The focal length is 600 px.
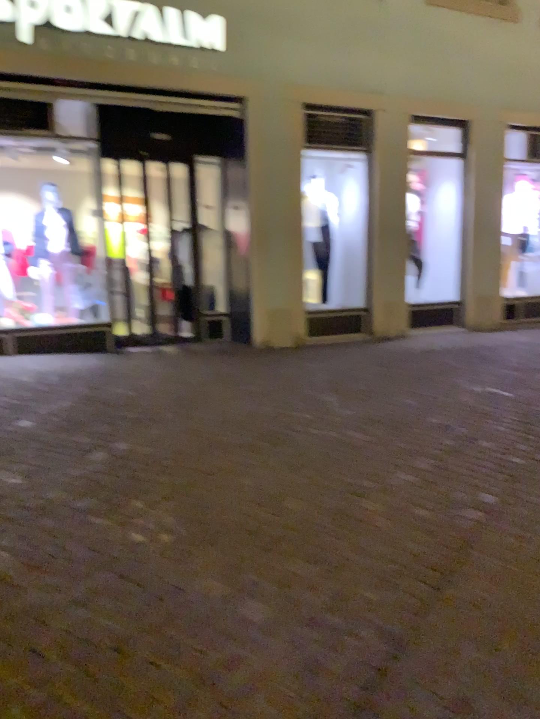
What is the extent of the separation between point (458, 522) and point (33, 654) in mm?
1817

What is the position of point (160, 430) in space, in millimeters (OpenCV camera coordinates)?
(-669, 482, 3711)

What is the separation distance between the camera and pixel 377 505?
284cm

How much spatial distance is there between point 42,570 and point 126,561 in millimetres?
300

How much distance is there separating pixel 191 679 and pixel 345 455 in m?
1.88

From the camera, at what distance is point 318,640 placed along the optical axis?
1.92 metres

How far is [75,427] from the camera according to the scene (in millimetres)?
3652

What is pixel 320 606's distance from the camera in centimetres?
209

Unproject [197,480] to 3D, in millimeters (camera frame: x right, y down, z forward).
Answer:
(-363, 649, 3035)

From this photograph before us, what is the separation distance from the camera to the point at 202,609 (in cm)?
204

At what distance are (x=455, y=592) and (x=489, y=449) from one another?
1.56 meters

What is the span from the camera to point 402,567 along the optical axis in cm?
235

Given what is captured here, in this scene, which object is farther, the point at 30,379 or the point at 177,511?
the point at 30,379

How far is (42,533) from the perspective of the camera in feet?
8.00

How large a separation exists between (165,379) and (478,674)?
3450 millimetres

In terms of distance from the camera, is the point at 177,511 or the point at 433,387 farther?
the point at 433,387

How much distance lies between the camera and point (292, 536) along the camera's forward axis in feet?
8.32

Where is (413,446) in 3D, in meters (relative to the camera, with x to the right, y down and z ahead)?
(0.87, 0.57, 3.61)

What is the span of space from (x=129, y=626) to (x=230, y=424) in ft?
6.64

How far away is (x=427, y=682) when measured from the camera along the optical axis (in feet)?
5.85
